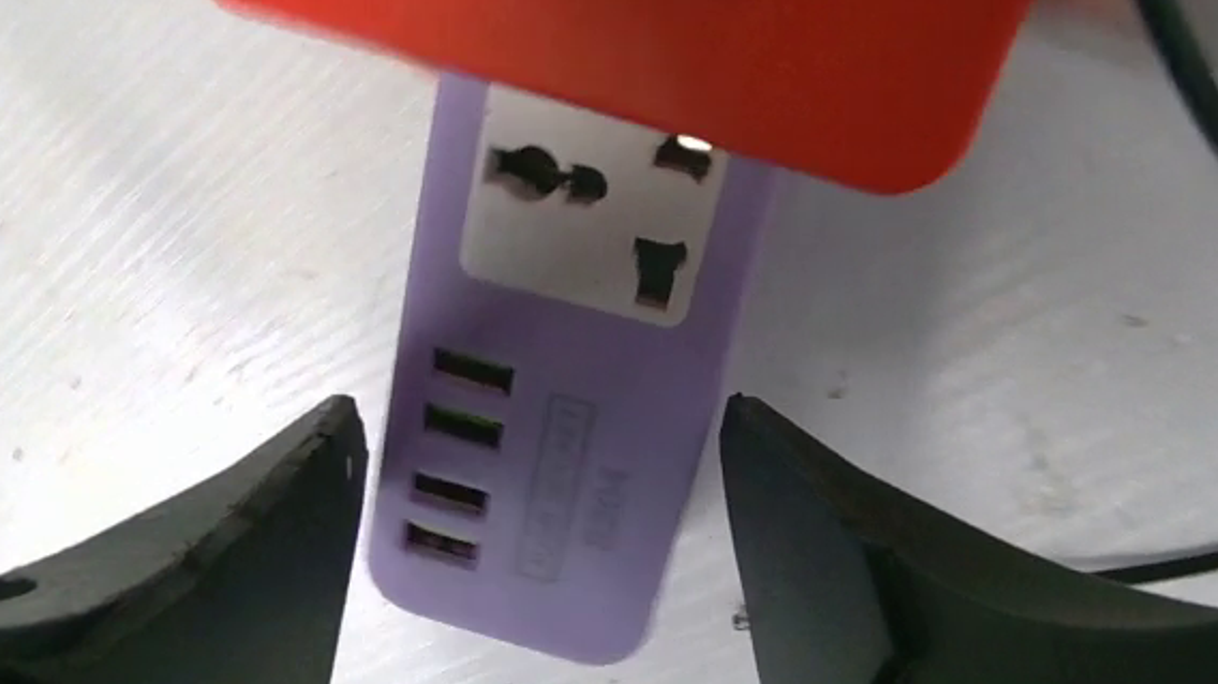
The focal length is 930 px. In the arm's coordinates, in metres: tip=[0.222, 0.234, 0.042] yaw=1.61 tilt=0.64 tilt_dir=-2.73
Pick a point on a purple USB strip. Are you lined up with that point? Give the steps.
Purple USB strip: pixel (524, 526)
Where the gripper would land if lowered straight down: (546, 414)
Error right in the picture ≈ 0.001 m
Error up in the picture ≈ -0.011 m
Picture right, in the arm's axes = (cos(yaw), sin(yaw)) = (cos(1.61), sin(1.61)) = (-0.039, 0.999)
Picture up, in the arm's axes = (-sin(yaw), cos(yaw)) = (-0.999, -0.039)
Move = error right × picture right + error up × picture up = 0.001 × (-0.039, 0.999) + (-0.011) × (-0.999, -0.039) = (0.011, 0.001) m
Target = tip + move = (0.222, 0.234) + (0.011, 0.001) = (0.233, 0.235) m
Distance to move = √(0.011² + 0.001²) = 0.011 m
Lined up (within 0.02 m)? 0.011 < 0.02, so yes
